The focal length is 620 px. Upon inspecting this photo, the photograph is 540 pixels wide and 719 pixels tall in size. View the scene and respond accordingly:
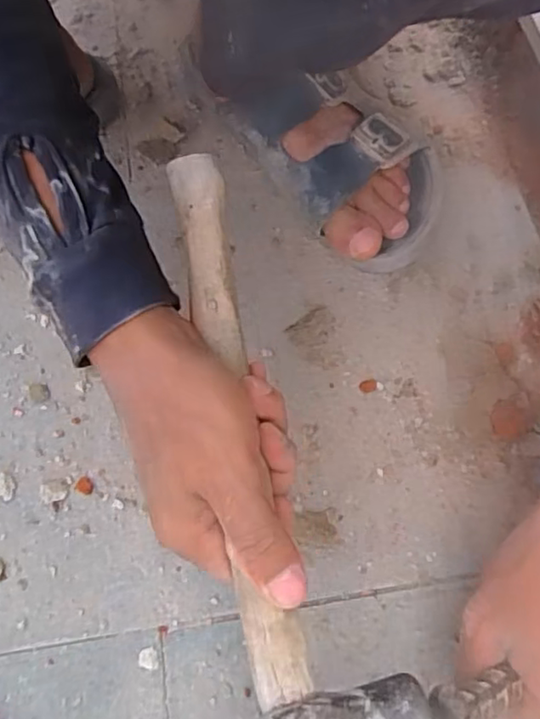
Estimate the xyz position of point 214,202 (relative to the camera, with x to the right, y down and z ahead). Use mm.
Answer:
(-27, -77, 299)

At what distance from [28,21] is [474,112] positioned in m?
0.37

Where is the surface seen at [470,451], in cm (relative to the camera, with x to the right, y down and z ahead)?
(12.4, 5.6, 39.0)

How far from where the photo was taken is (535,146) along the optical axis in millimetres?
494

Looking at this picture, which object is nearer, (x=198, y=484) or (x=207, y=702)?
(x=198, y=484)

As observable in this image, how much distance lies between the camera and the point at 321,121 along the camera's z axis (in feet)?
1.35

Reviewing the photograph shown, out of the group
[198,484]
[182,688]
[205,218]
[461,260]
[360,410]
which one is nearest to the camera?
[198,484]

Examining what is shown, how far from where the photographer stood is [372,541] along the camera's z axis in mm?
365

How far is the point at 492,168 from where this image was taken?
0.48 m

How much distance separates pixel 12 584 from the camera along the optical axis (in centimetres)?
34.0

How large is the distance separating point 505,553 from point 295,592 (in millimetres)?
103

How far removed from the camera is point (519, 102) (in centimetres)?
51.2

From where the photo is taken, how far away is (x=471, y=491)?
38.1 centimetres

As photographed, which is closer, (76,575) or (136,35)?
(76,575)

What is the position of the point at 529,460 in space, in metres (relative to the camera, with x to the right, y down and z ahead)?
(0.160, 0.061, 0.389)

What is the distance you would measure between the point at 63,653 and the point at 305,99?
365mm

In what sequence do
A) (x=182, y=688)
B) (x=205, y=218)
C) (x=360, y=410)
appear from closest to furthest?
(x=205, y=218)
(x=182, y=688)
(x=360, y=410)

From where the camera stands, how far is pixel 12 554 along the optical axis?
34.6 cm

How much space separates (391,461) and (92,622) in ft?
0.63

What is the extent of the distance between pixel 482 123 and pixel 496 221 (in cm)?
9.7

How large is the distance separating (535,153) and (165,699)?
46.1cm

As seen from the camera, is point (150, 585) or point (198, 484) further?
point (150, 585)

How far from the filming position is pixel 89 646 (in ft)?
1.08
